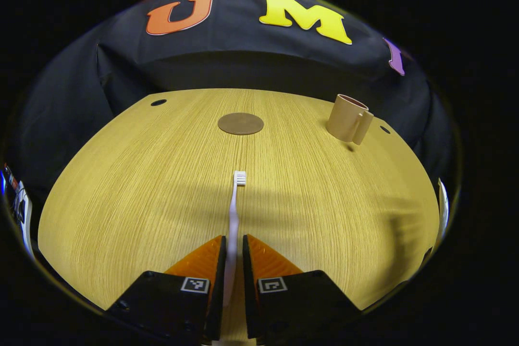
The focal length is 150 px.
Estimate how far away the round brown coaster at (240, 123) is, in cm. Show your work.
Physical span ~ 9.0 cm
Edges: (217, 123), (264, 123)
Span in the image = 264 - 217 = 47 px
Depth = focal length * physical span / span in the image = 150 * 9.0 / 47 = 28.7 cm
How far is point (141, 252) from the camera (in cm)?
12.7
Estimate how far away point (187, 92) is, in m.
0.431
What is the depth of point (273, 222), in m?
0.157
